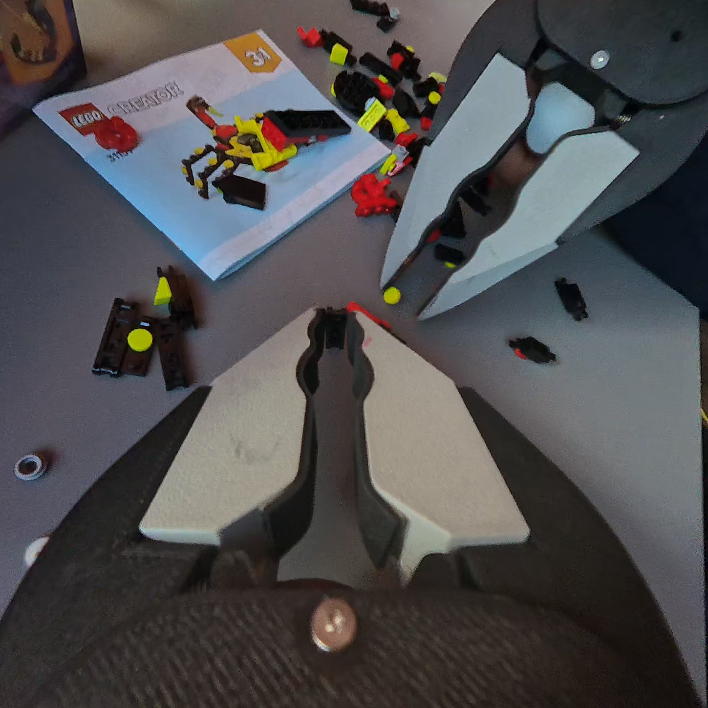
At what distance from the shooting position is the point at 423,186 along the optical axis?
17.0 centimetres

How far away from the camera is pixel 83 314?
14.0 centimetres

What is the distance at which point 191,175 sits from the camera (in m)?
0.171

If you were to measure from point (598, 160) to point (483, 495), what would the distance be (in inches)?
5.72

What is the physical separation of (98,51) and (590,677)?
26.9 centimetres

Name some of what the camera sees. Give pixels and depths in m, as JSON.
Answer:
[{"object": "instruction booklet", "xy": [153, 180], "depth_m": 0.163}, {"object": "long black plate", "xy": [306, 123], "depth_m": 0.198}, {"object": "grey table", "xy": [21, 286], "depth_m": 0.135}, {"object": "black wedge tile", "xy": [242, 191], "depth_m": 0.177}]

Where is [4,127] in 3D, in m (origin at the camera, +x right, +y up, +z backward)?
(-0.136, 0.088, -0.146)

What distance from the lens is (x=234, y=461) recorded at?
7.6cm

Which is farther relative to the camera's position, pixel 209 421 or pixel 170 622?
pixel 209 421

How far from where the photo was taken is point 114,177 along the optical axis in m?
0.158

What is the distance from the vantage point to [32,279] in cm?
13.7

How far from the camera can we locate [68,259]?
14.4cm

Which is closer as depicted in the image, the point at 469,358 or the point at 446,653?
the point at 446,653

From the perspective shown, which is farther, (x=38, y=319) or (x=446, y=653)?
(x=38, y=319)

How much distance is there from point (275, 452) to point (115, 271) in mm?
118

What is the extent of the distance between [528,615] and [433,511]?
0.020 metres

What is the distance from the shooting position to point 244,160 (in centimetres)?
18.9

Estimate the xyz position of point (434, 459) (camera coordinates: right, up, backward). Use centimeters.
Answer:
(1.5, -2.1, -7.8)
